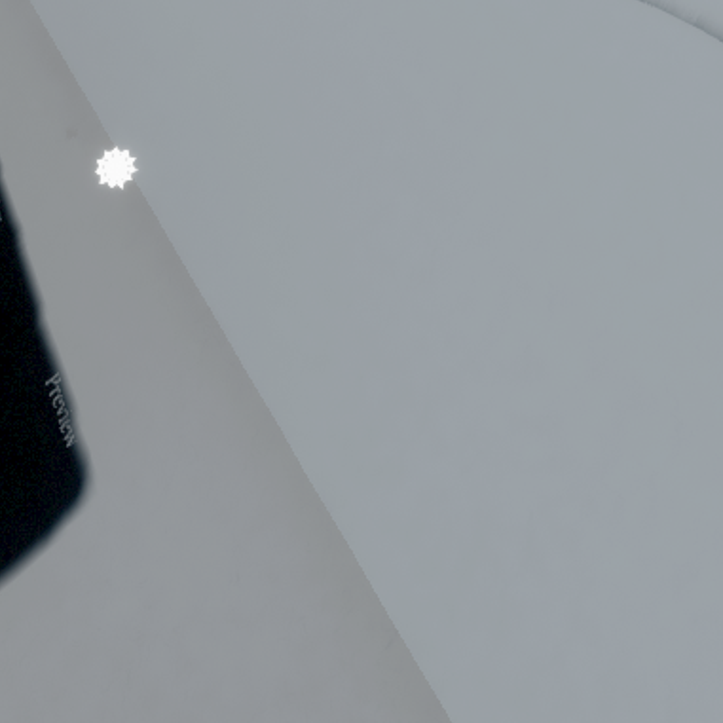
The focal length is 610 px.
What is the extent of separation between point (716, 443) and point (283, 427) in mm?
1681

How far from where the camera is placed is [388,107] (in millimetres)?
3154

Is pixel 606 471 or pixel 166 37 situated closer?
pixel 606 471

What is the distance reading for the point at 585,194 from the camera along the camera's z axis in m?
2.55

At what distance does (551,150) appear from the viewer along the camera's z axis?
2.68m

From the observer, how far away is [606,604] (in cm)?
204

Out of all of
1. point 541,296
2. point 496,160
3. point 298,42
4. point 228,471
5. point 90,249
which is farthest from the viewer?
point 90,249

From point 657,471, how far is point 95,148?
15.9ft

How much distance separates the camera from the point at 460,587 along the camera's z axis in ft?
7.35

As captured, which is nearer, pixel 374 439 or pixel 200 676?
pixel 374 439

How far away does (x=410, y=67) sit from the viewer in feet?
10.4

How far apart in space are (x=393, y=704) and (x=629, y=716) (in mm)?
1059

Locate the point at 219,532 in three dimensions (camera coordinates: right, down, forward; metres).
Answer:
(-0.77, 0.91, 3.26)

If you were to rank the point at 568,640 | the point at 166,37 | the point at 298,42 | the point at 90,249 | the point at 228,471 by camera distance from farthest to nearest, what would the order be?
the point at 90,249 → the point at 166,37 → the point at 298,42 → the point at 228,471 → the point at 568,640

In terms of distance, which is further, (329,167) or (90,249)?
(90,249)

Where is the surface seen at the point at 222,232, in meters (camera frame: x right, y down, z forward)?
(-0.78, -0.72, 3.34)

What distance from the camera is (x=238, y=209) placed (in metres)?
3.35

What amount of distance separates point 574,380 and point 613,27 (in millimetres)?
1692

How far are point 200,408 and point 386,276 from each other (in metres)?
1.49

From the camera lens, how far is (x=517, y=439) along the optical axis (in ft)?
7.65

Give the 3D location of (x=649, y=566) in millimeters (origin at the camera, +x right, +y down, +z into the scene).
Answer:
(929, 662, 2024)

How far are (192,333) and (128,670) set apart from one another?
1929 mm

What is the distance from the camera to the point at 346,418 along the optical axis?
8.68ft
